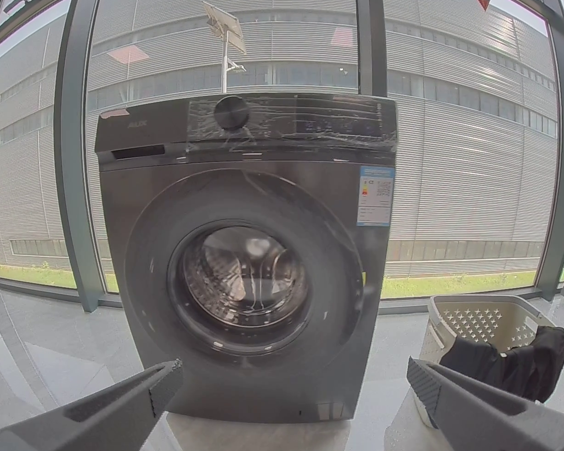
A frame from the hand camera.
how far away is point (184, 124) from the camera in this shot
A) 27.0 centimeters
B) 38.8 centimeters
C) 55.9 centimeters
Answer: B) 38.8 centimeters
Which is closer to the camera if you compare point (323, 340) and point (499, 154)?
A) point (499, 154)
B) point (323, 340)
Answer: B) point (323, 340)
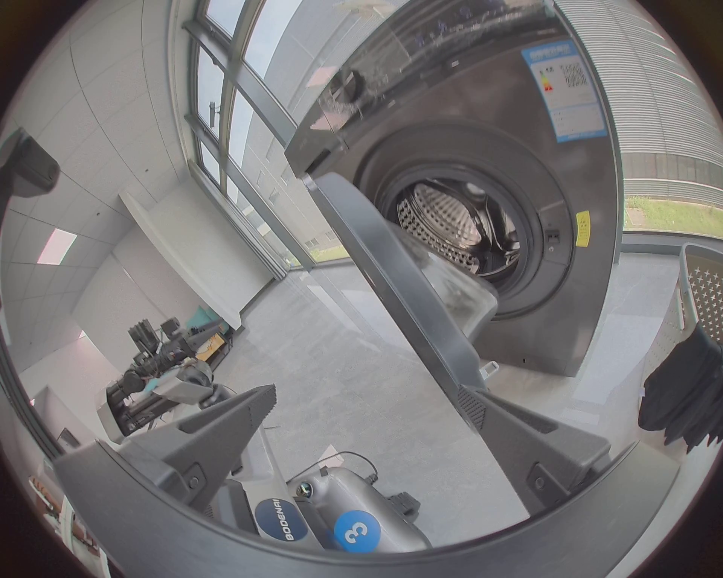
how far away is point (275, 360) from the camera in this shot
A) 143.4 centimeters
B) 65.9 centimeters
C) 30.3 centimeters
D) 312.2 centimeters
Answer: A) 143.4 centimeters
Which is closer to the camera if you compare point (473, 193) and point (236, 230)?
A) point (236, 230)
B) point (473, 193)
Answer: B) point (473, 193)
